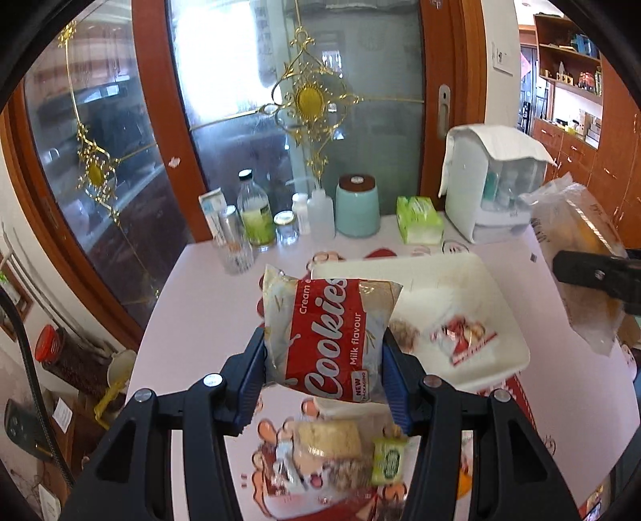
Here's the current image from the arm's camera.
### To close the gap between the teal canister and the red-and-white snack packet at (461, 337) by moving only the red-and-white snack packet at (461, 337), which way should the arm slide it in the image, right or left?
left

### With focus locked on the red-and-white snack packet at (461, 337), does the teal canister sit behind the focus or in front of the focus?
behind the focus

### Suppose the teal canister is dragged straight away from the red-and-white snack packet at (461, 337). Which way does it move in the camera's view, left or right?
left

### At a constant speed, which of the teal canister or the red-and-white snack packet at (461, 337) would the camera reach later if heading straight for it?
the teal canister

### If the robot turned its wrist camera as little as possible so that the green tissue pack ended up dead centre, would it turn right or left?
right

